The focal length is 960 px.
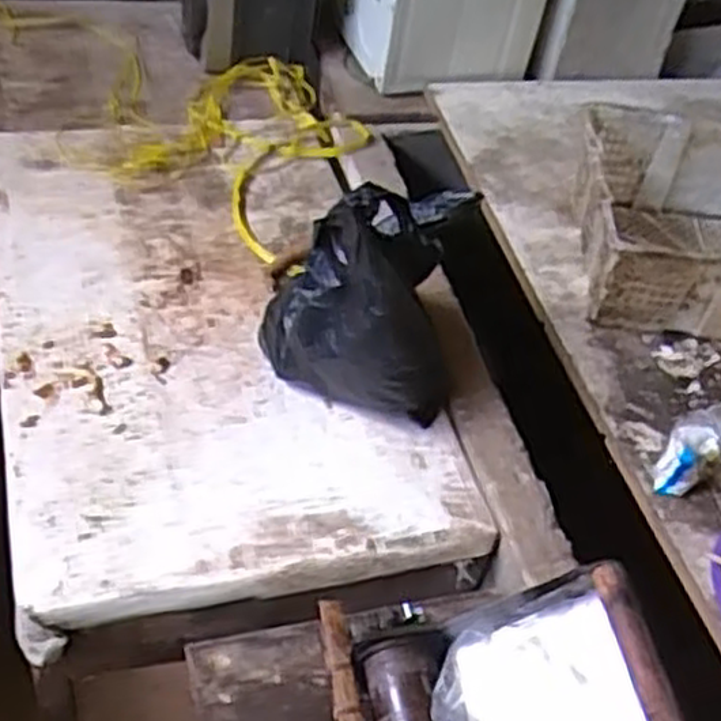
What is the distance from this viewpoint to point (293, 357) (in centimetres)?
122.6

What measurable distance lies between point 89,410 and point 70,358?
3.85 inches

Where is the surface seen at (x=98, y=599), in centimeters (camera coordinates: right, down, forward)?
(-27.7, 25.3, 100.8)

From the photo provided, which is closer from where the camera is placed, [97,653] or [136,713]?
[97,653]

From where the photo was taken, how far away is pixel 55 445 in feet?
3.75

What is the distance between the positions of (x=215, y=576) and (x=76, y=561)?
0.491 feet

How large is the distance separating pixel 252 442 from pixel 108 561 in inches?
9.19

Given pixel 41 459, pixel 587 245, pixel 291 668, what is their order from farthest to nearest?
pixel 587 245 > pixel 41 459 > pixel 291 668

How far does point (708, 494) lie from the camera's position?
1168 millimetres

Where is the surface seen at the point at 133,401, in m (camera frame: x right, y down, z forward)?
(-0.283, 0.053, 1.201)

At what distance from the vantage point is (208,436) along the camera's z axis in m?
1.18

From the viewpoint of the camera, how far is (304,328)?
1197 mm

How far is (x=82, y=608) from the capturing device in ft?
3.30

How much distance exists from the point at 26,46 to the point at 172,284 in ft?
2.33

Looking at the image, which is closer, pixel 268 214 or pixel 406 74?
pixel 268 214

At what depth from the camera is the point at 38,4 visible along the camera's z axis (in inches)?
74.48

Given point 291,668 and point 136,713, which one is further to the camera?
point 136,713

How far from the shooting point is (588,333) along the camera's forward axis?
1.35m

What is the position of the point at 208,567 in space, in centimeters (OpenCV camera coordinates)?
(-16.8, 22.9, 105.3)

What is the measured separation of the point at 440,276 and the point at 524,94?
23.32 inches

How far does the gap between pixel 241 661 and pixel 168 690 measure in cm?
62.8

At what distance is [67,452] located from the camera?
113.5cm

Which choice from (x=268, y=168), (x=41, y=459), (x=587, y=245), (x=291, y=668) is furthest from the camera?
(x=268, y=168)
